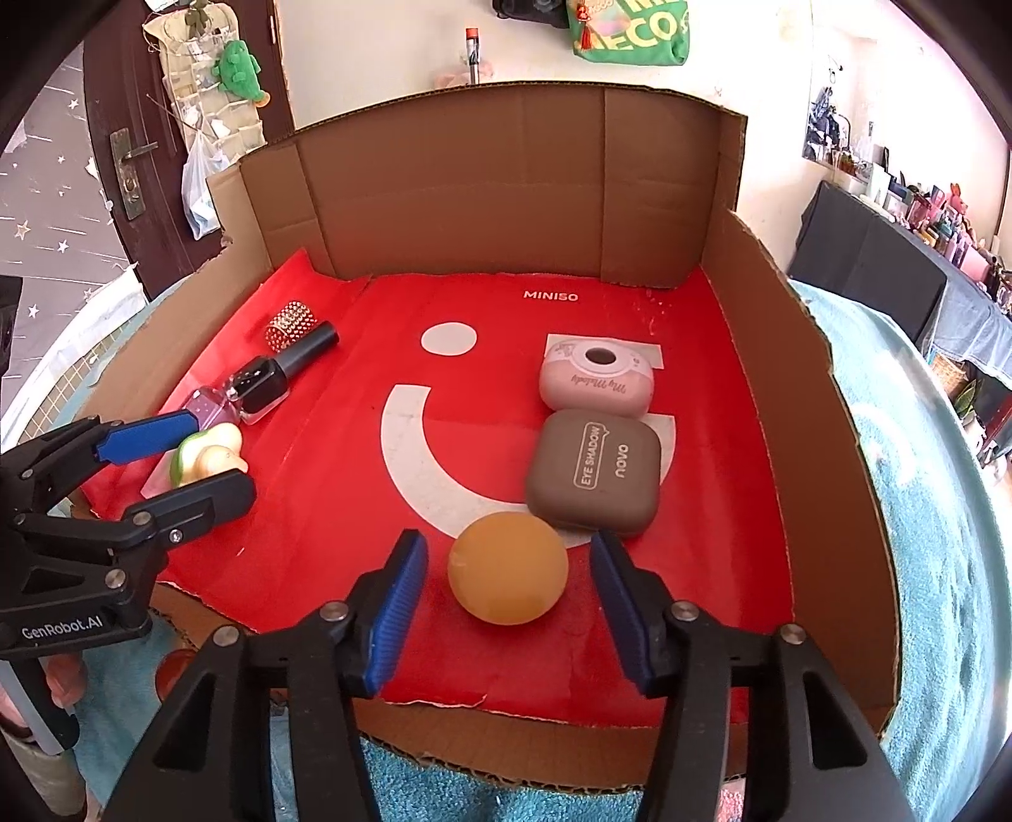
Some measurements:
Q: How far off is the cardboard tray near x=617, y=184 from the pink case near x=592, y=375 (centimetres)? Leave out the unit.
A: 13.3
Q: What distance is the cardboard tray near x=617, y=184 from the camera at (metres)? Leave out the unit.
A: 0.188
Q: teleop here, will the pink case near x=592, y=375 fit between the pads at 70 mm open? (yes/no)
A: yes
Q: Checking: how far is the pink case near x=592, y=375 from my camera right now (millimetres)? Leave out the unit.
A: 155
